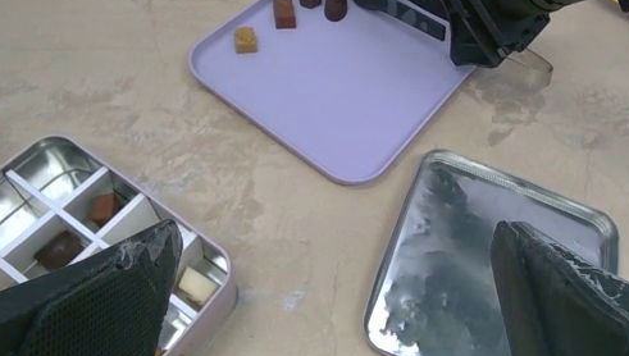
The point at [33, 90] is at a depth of 0.513 m.
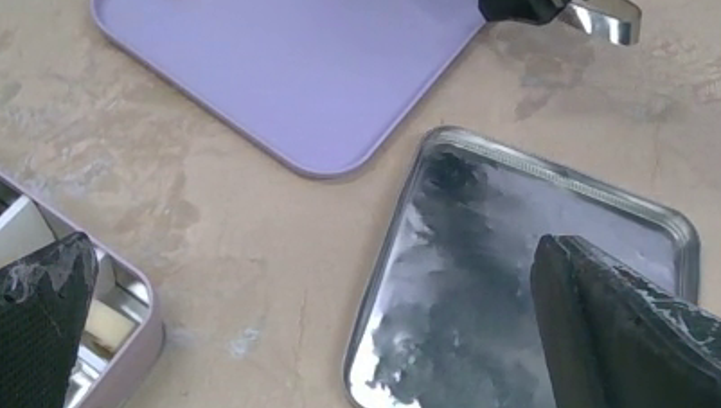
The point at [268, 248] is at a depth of 0.452 m.
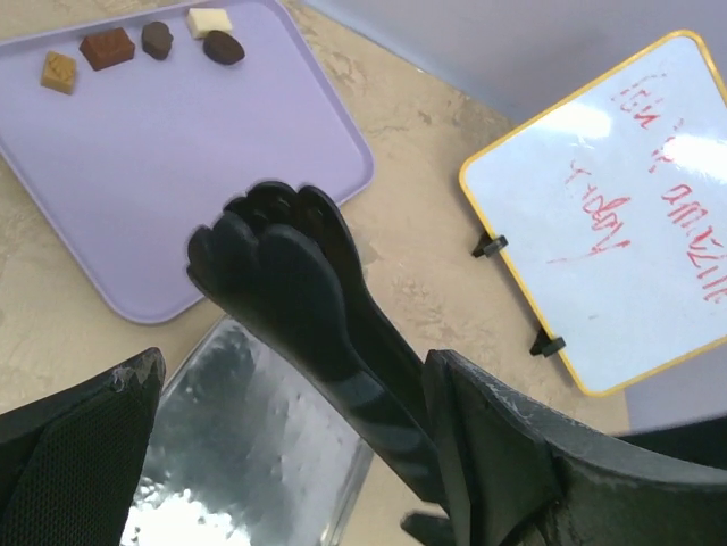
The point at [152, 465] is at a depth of 0.320 m.
